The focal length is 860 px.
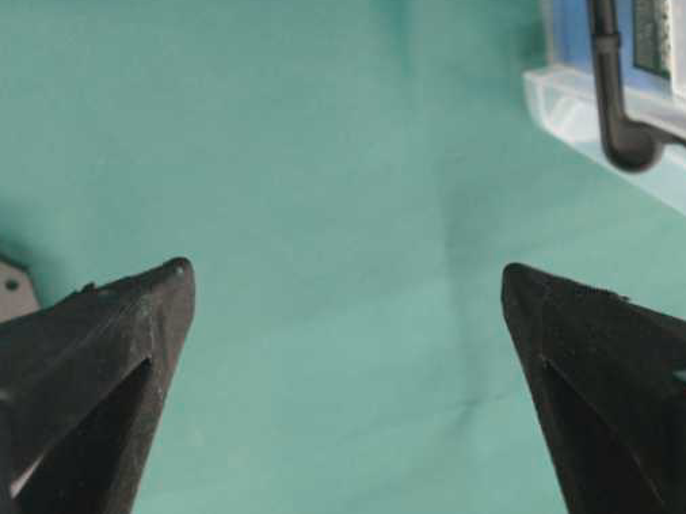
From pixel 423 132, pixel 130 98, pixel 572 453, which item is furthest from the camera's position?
pixel 423 132

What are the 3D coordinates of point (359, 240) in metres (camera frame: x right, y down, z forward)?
(0.008, -0.008, 0.413)

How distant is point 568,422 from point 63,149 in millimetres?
289

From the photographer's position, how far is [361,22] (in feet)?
1.24

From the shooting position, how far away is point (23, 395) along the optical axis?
9.6cm

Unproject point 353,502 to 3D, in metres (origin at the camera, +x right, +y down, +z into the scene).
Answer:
(0.005, 0.133, 0.467)

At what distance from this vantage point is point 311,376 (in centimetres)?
43.3

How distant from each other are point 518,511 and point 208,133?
0.923ft

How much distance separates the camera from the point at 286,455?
44.7cm

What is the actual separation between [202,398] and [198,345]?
0.096ft

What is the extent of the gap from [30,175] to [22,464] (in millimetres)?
295

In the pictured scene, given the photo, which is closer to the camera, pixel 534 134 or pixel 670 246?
pixel 534 134

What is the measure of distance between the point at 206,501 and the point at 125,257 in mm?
141

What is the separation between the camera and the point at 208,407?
16.82 inches

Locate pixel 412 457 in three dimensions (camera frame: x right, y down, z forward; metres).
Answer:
(0.038, 0.108, 0.465)

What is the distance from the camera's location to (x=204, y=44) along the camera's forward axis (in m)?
0.37

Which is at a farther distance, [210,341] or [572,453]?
[210,341]

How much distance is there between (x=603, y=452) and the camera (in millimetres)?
131

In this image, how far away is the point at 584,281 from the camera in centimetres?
45.0

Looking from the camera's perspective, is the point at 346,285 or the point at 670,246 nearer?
the point at 346,285

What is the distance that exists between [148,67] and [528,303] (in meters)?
0.26

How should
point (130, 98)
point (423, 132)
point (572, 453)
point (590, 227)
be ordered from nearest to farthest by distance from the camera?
point (572, 453) < point (130, 98) < point (423, 132) < point (590, 227)

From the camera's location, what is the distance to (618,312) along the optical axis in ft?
0.41
